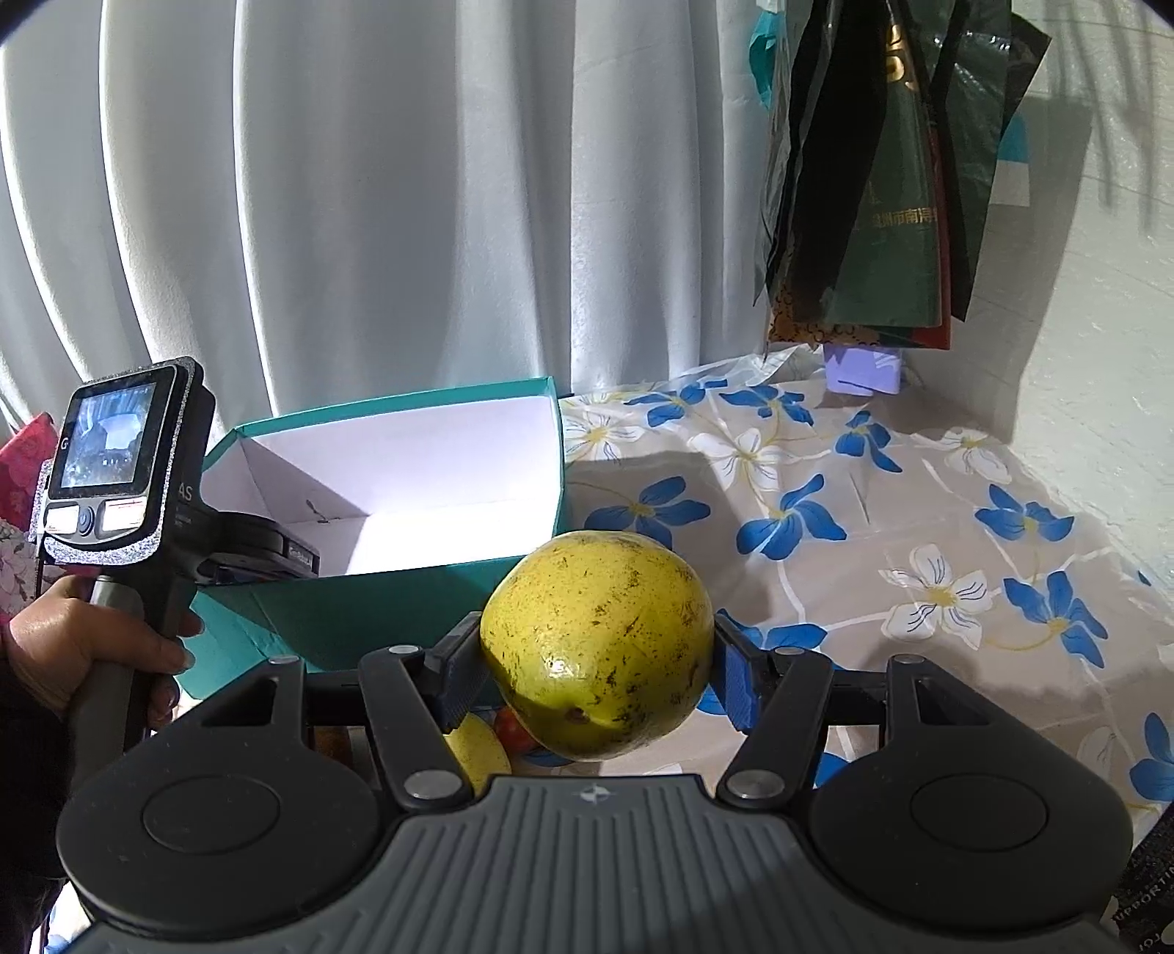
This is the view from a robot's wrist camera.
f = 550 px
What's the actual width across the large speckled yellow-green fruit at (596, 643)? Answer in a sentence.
The large speckled yellow-green fruit at (596, 643) measures 5.0 cm across.
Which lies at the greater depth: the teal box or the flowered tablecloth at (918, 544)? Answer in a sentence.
Between the teal box and the flowered tablecloth, the more distant from the lens is the flowered tablecloth.
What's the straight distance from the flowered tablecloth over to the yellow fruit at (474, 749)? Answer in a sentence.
The actual distance between the flowered tablecloth and the yellow fruit at (474, 749) is close to 35.1 cm.
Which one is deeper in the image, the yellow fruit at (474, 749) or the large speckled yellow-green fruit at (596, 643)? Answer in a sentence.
Out of the large speckled yellow-green fruit at (596, 643) and the yellow fruit at (474, 749), the one further from the camera is the yellow fruit.
